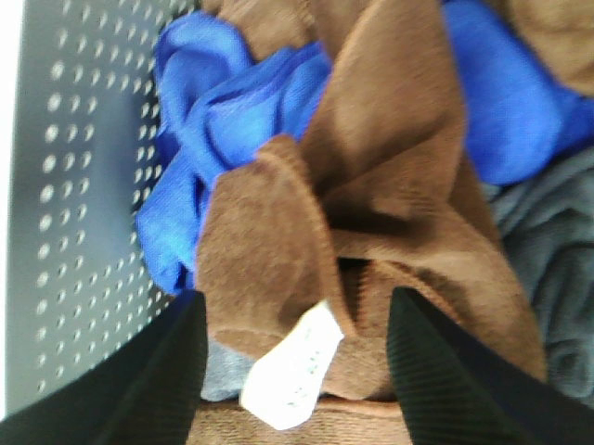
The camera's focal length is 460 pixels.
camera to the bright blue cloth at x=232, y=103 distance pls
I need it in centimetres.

Approx. 17.8 cm

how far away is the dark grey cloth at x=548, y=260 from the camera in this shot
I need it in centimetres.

Approx. 19.5 cm

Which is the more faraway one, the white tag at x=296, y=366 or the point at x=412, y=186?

The point at x=412, y=186

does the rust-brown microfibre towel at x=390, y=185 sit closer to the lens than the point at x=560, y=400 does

No

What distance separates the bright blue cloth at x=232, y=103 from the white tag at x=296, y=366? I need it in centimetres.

Approx. 10.1 cm

